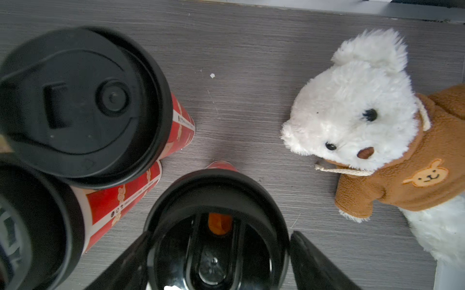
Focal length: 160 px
### Looking down the gripper's axis, how far ahead of the tips is the plush bear at pixel x=352, y=113? Roughly is fine.
4 in

### Would the gripper have to move left or right to meet the plush bear at pixel x=352, y=113?
right

